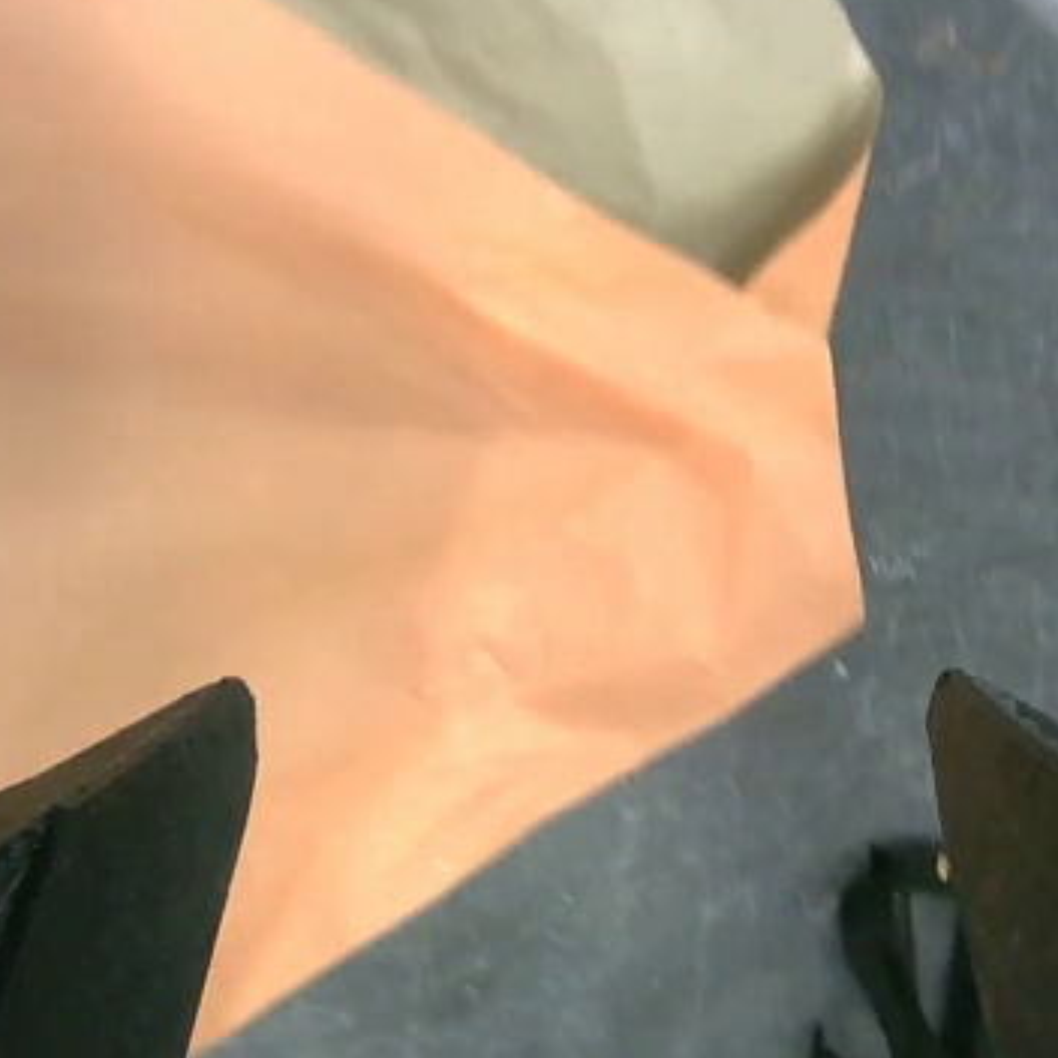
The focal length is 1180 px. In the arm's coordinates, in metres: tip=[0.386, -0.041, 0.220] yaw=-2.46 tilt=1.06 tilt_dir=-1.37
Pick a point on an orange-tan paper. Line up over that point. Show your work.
Orange-tan paper: pixel (214, 368)
Spot straight below the gripper: (188, 650)
Gap right in the picture ≈ 0.006 m
Gap up in the picture ≈ 0.062 m
Picture right, in the arm's axes = (cos(yaw), sin(yaw)) = (cos(-2.46), sin(-2.46)) = (-0.777, -0.630)
Picture up, in the arm's axes = (-sin(yaw), cos(yaw)) = (0.630, -0.777)
Move = gap right * picture right + gap up * picture up = 0.006 * (-0.777, -0.630) + 0.062 * (0.630, -0.777) = (0.034, -0.052) m
Goal = tip + move = (0.386, -0.041) + (0.034, -0.052) = (0.420, -0.093) m
Distance to move = sqrt(0.034^2 + (-0.052)^2) = 0.062 m
Lined up before the move (within 0.02 m)? 0.062 >= 0.02, so no
